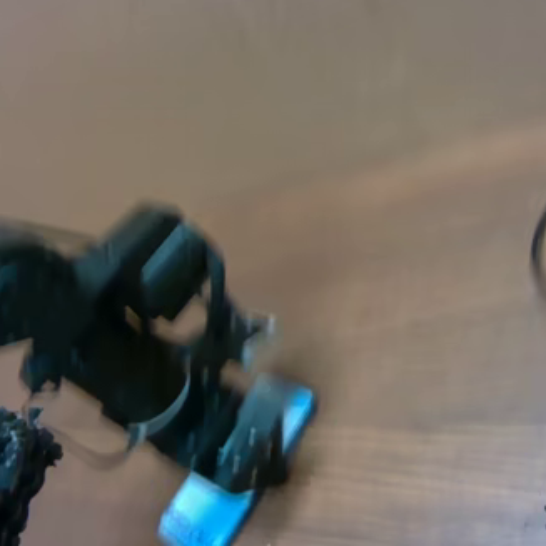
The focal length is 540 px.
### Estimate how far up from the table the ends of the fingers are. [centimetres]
The tips are 30.0cm up.

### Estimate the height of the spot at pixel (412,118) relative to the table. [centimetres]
Its height is 4.2cm.

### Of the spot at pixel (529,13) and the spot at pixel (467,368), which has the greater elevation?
The spot at pixel (529,13) is higher.

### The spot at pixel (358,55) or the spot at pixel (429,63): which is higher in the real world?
The spot at pixel (358,55) is higher.

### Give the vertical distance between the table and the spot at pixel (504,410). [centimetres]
Its height is 0.0cm.

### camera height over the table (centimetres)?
It's 37.8cm up.

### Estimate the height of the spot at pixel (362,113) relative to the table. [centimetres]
It's 6.6cm up.

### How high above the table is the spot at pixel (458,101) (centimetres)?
It's 4.6cm up.

